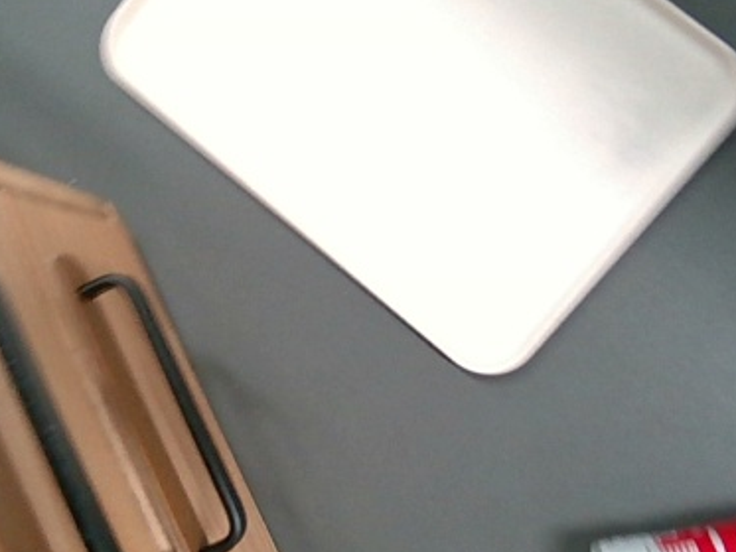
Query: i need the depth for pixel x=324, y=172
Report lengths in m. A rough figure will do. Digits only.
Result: 0.54
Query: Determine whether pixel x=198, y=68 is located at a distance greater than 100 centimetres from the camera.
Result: No.
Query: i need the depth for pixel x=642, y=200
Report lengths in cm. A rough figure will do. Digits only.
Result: 52
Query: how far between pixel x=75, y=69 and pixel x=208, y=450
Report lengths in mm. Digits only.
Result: 315
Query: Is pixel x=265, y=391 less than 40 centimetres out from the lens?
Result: No.
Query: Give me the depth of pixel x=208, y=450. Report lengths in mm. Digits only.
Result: 422
